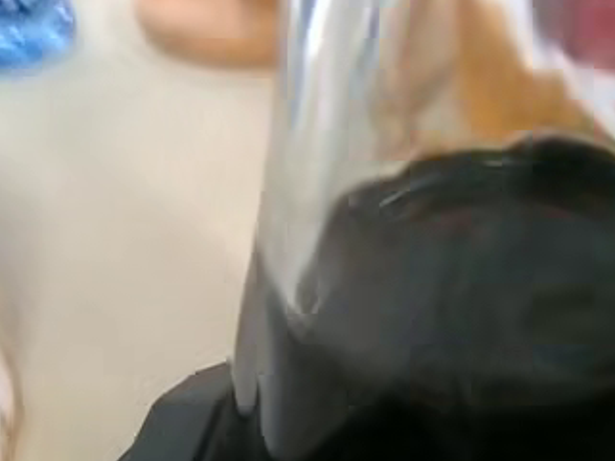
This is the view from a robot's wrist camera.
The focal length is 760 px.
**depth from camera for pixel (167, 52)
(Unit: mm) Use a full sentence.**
From the lens, pixel (167, 52) is about 402 millimeters away.

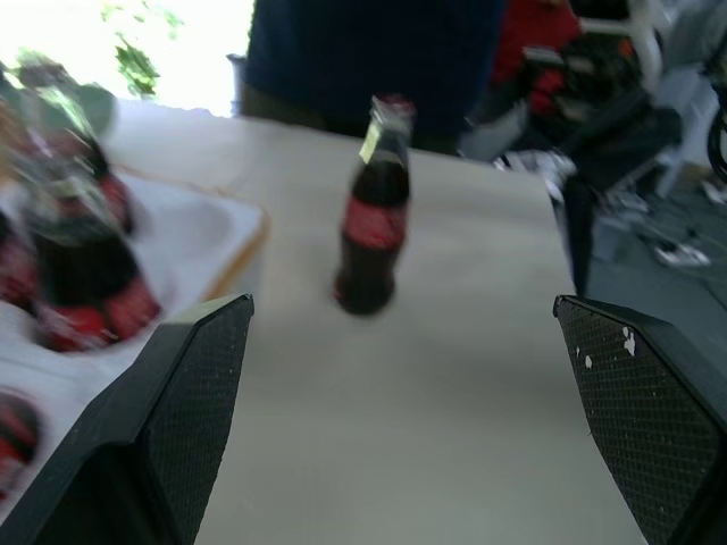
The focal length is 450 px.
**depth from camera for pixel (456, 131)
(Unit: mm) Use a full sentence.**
From the lens, pixel (456, 131) is about 773 millimeters away.

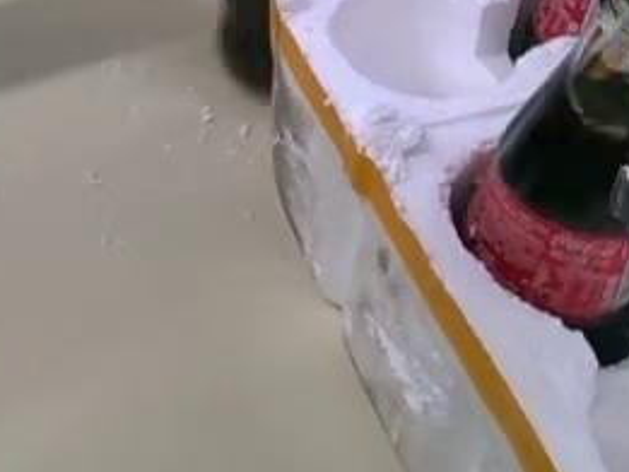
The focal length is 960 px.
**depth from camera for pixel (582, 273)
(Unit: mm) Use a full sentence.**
From the lens, pixel (582, 273) is about 281 millimeters away.

